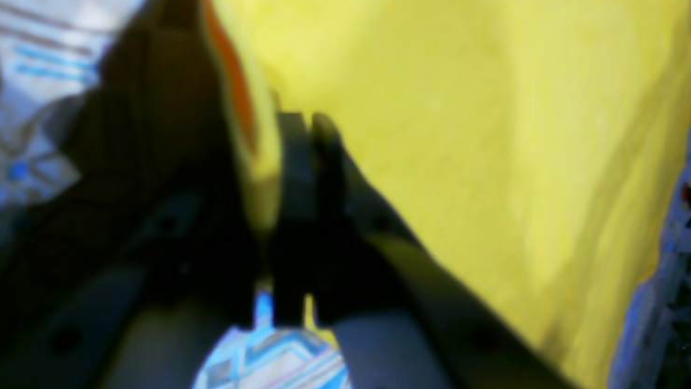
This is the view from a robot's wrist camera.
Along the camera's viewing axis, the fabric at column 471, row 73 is 19.5 cm out.
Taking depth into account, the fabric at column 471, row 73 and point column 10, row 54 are 16.0 cm apart.
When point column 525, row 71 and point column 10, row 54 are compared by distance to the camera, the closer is point column 10, row 54.
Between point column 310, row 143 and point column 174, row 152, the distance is 2.7 cm.
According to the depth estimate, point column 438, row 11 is 16.6 cm from the camera.
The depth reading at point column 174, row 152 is 9.5 cm.
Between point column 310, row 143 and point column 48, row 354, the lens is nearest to point column 48, row 354.
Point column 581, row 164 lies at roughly 34.0 cm from the camera.
